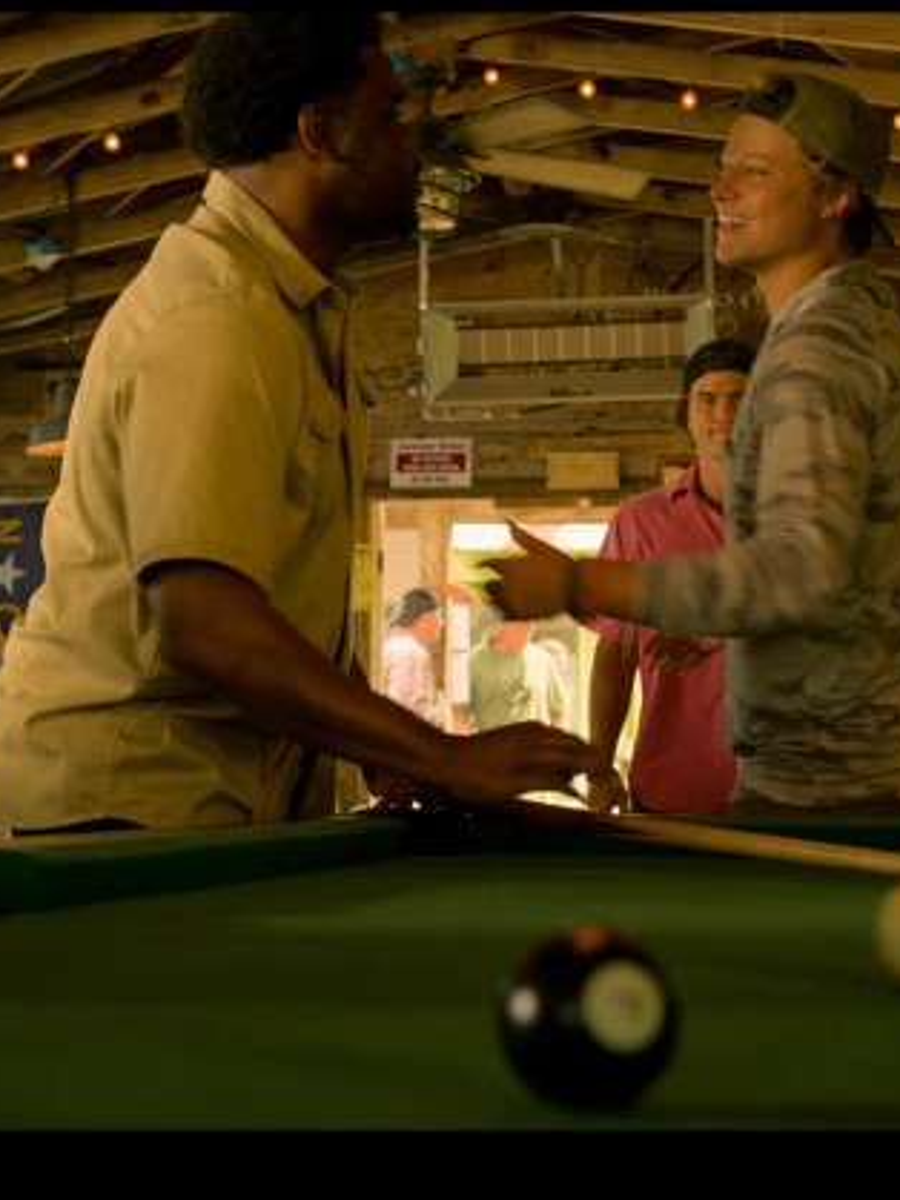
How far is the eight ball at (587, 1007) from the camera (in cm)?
93.2
